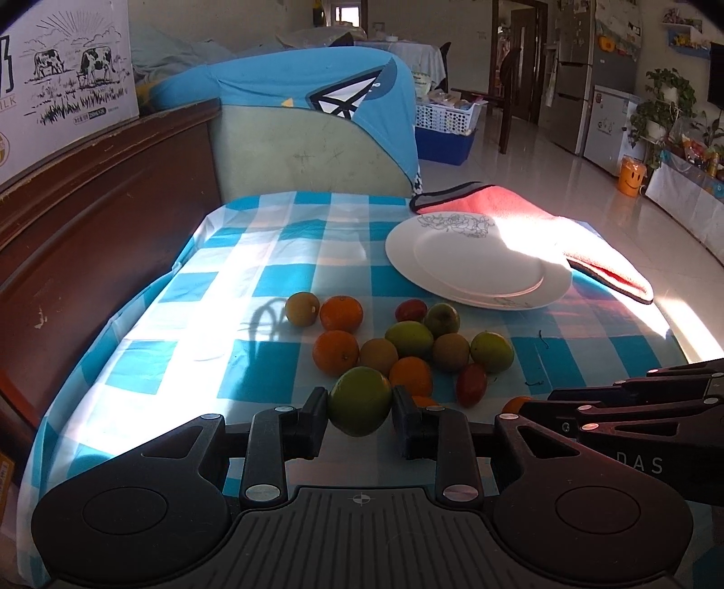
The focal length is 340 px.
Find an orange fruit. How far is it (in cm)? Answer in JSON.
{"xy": [343, 313], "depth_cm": 25.7}
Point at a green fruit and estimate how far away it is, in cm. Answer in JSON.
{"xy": [360, 399], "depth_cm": 13.8}
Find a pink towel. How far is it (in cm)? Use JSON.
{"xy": [589, 254], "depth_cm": 33.5}
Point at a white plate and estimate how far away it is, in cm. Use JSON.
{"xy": [476, 260], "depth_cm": 34.9}
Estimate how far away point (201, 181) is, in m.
0.421
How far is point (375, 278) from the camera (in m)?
0.329
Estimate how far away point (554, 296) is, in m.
0.280
